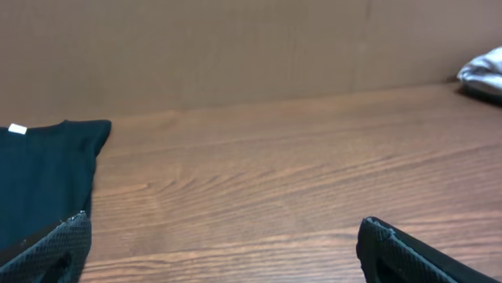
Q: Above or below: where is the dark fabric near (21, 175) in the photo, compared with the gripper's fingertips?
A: above
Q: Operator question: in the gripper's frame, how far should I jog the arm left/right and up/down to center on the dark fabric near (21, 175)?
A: left: 27.7 cm, down: 14.9 cm
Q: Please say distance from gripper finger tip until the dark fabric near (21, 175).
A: roughly 39.3 cm
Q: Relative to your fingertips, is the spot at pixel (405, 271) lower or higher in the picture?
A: lower
